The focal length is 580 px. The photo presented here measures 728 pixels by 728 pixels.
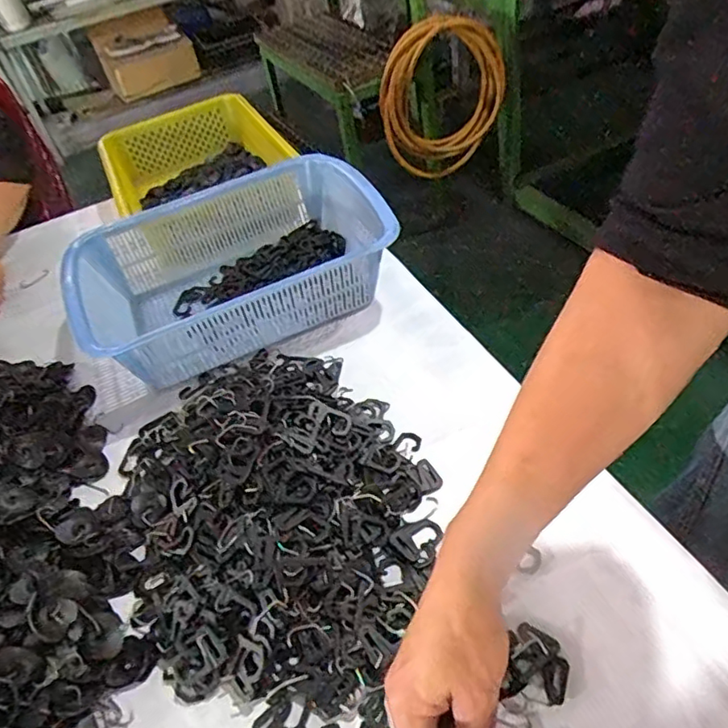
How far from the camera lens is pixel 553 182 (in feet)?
6.455

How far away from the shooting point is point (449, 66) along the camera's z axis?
97.36 inches

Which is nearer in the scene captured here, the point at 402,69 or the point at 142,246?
the point at 142,246

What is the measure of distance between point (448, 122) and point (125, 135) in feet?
6.197

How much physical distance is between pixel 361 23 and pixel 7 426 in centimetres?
227.4

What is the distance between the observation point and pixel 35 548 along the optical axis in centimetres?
50.0

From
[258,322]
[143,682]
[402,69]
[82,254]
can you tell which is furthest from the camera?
[402,69]

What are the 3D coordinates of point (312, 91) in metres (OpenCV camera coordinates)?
(-0.202, -1.078, 2.312)

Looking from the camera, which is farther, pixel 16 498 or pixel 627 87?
pixel 627 87

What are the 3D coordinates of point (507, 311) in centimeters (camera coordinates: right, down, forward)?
(49.5, -18.2, 201.3)

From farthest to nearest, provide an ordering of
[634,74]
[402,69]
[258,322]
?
[634,74]
[402,69]
[258,322]

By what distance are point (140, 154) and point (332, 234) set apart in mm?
463

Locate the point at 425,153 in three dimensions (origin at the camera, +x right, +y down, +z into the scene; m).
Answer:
(0.183, -0.627, 1.741)

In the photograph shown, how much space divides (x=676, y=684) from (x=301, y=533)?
0.281m

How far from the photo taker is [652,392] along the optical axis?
315 millimetres

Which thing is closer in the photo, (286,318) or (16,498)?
(16,498)

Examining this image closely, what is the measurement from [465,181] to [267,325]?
1.487 meters

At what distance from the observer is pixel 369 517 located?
0.483 m

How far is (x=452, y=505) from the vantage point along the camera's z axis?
1.669 feet

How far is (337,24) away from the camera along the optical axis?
2.223 metres

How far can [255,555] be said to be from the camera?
1.531 ft

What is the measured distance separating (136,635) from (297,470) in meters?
0.178

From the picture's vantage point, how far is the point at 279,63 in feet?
6.980
